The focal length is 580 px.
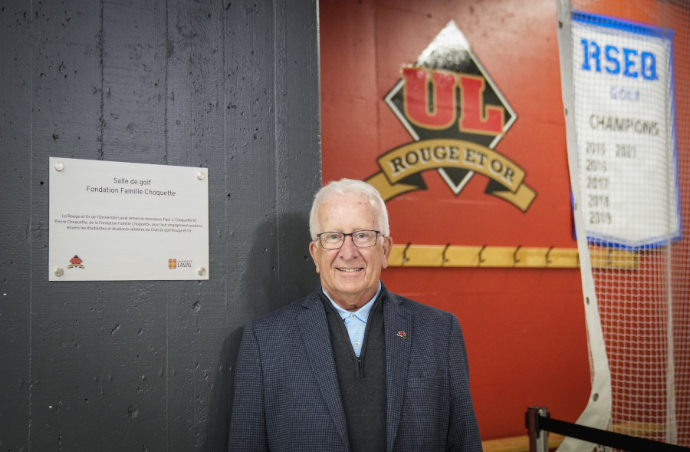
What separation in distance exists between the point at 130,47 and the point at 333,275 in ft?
2.71

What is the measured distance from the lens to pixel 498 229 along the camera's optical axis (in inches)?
129

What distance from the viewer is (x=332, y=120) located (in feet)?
9.50

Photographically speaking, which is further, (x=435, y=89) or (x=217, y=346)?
(x=435, y=89)

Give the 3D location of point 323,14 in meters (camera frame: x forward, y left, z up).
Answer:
(2.90, 0.11, 1.05)

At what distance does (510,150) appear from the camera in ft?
10.9

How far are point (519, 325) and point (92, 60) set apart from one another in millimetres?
2608

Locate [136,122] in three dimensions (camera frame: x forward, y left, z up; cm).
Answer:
(155, 56, 28)

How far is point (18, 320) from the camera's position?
139 cm

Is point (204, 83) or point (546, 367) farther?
point (546, 367)

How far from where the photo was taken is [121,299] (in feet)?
4.91

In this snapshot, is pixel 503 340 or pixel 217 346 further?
pixel 503 340

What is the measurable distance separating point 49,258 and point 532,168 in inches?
107

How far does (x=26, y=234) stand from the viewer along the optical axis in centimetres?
141

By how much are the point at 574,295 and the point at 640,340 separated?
496 mm

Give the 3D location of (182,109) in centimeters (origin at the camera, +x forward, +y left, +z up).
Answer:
(162, 45, 32)

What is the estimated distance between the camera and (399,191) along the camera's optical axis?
9.93ft

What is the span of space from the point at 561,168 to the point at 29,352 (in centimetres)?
301

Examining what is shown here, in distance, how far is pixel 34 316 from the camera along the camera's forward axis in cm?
141

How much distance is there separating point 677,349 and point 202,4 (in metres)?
3.37

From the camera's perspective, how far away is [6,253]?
1.39 m
